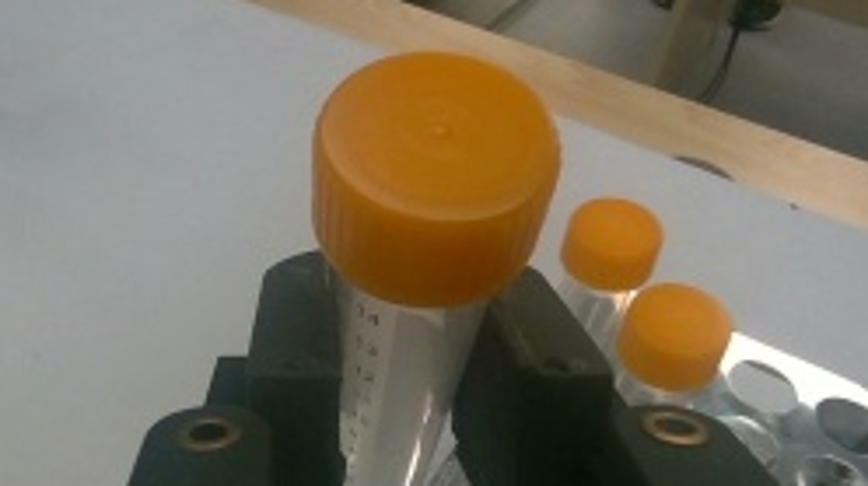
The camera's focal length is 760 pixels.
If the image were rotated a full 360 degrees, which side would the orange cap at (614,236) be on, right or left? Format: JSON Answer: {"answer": "right"}
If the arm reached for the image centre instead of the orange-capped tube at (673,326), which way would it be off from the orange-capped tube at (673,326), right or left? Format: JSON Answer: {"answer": "left"}
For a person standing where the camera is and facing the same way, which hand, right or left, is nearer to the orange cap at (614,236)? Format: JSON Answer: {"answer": "right"}
